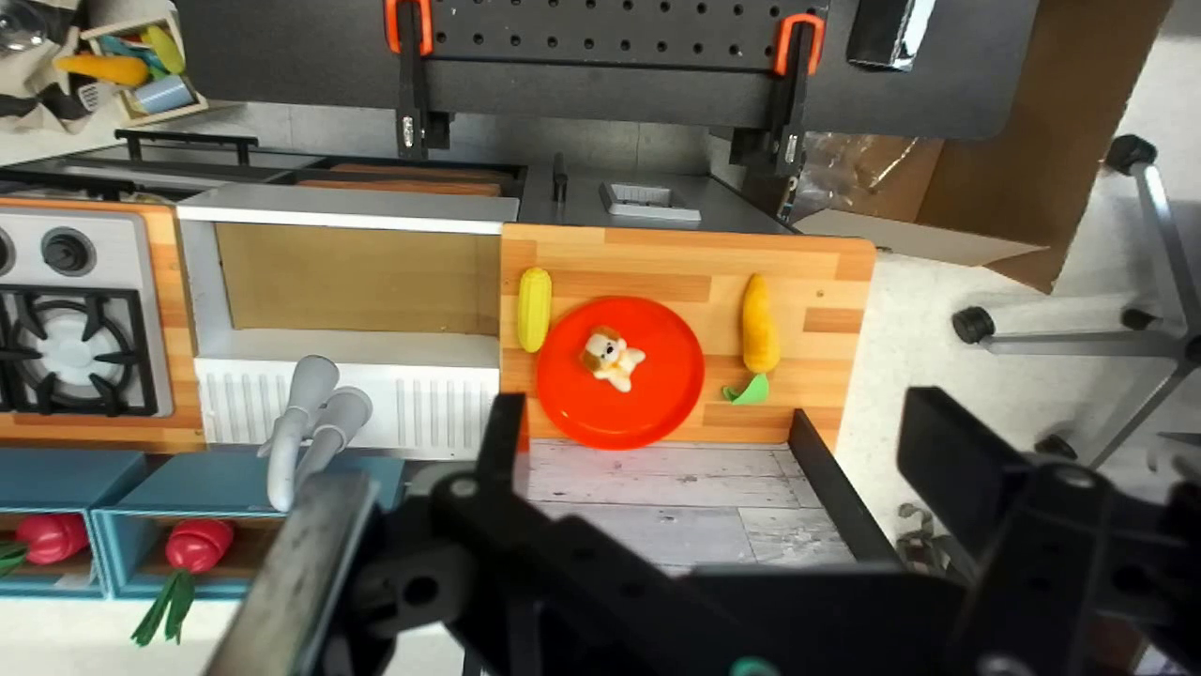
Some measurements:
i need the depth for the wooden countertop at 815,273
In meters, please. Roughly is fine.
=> 0.71 meters
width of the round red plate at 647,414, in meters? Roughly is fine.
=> 0.18 meters
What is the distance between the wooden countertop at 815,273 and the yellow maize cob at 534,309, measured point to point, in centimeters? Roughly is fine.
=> 29 centimeters
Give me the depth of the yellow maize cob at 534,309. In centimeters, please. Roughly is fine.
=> 67 centimeters
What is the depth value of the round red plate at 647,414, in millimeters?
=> 738 millimeters
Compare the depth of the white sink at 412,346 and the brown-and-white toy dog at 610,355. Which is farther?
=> the white sink
